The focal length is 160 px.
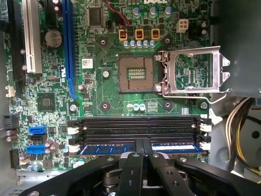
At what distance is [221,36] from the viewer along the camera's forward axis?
18.0cm

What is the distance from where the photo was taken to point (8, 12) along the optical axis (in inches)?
7.15

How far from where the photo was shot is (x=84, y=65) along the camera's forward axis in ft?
0.621

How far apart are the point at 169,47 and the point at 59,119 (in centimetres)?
15.8

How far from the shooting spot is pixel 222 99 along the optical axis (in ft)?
0.655

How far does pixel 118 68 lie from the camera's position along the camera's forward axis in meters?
0.188

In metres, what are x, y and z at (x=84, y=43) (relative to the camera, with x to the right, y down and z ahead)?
(-0.055, -0.066, 0.188)

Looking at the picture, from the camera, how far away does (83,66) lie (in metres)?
0.189

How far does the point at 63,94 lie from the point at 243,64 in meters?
0.190

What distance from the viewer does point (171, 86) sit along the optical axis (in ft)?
0.598

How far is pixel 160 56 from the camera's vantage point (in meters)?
0.186

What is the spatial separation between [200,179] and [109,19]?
0.588 ft

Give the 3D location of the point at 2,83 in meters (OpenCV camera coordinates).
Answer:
(-0.152, -0.020, 0.189)

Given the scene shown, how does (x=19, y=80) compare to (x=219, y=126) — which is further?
(x=219, y=126)

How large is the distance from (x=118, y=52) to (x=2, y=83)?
14.3 cm

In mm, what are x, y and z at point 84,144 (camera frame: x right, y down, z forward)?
(-55, 53, 190)

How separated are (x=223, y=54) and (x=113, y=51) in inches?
4.84

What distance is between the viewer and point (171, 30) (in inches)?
7.27

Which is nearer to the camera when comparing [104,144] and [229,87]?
[229,87]

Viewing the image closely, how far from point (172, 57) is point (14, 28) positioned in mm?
181

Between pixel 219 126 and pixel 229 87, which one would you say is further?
pixel 219 126
